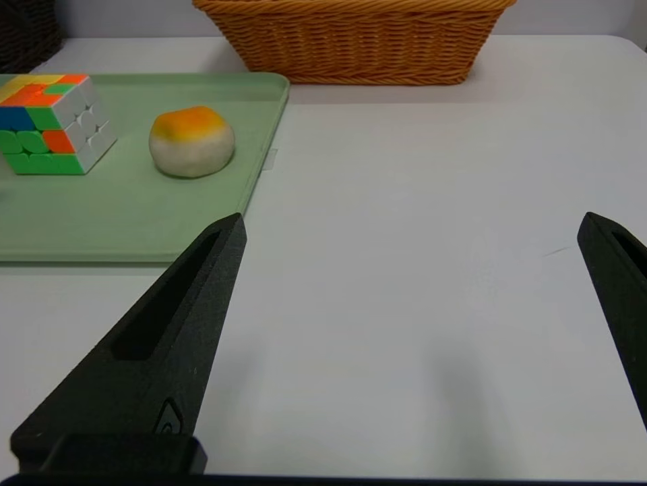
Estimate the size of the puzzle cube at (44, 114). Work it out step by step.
Physical span: about 8.7 cm
Endpoints: (20, 75), (82, 174)
Span in the image = sqrt((82 - 20)^2 + (174 - 75)^2) = 117 px
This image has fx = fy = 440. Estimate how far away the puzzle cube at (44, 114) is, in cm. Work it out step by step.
Distance from the camera = focal length * physical span / span in the image = 440 * 8.7 / 117 = 32.7 cm
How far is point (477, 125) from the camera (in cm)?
39.1
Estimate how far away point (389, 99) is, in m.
0.432
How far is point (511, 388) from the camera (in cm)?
20.4
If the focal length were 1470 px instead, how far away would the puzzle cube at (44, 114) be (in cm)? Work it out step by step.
Distance from the camera = focal length * physical span / span in the image = 1470 * 8.7 / 117 = 109.3 cm
